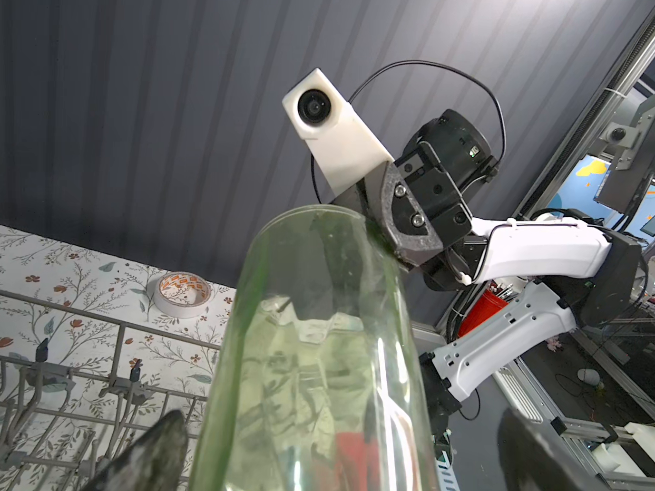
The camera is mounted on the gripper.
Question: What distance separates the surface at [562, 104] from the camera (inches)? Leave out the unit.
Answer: 24.2

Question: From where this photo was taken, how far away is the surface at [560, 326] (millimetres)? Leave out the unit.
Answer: 417

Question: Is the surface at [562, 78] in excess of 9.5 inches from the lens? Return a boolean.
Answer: true

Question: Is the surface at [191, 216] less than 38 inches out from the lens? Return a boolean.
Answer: true

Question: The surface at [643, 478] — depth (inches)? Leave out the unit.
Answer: 26.7

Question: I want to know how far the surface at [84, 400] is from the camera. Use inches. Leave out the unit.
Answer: 15.9

